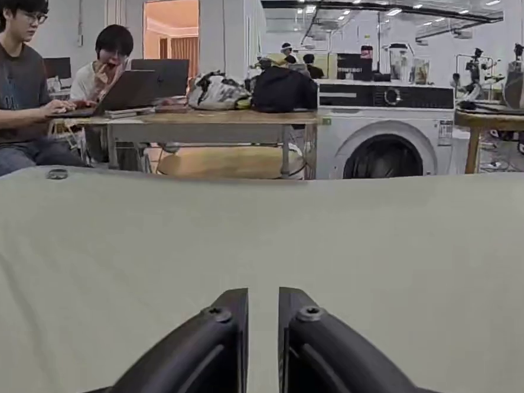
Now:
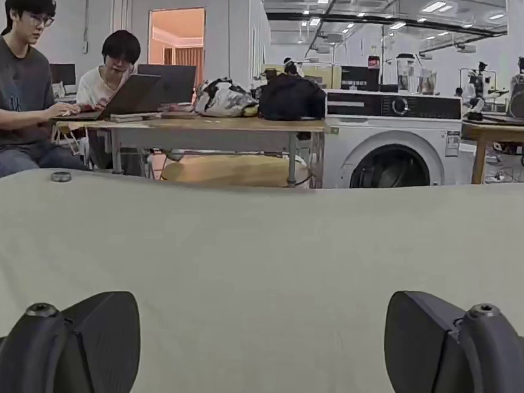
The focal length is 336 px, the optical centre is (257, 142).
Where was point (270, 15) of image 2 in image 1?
[265, 3]
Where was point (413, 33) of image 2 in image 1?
[410, 19]
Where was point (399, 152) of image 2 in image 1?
[392, 141]
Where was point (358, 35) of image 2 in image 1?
[354, 21]
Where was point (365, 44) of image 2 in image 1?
[362, 31]
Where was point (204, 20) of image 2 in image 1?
[198, 10]
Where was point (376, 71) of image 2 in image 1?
[369, 60]
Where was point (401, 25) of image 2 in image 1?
[397, 12]
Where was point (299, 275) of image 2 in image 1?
[289, 269]
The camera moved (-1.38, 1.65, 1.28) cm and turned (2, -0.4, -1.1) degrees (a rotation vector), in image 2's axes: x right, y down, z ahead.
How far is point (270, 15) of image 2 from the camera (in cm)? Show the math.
Same point in image 1: (265, 3)
Lens distortion: too large to triangulate
Estimated depth: about 748.4 cm
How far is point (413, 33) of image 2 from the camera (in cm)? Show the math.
Same point in image 1: (410, 19)
Lens distortion: too large to triangulate
Estimated depth: about 746.6 cm
